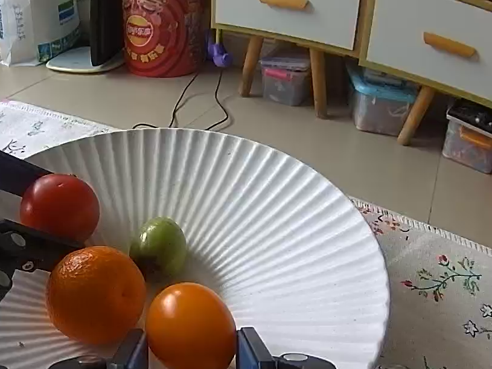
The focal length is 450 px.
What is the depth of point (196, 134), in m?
0.256
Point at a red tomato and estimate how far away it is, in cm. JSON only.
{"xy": [58, 205], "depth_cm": 19.4}
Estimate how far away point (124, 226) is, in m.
0.236
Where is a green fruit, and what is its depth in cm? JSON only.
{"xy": [159, 248], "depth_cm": 20.4}
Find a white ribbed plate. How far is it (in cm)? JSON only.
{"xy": [296, 264], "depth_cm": 19.8}
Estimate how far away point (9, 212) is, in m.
0.222
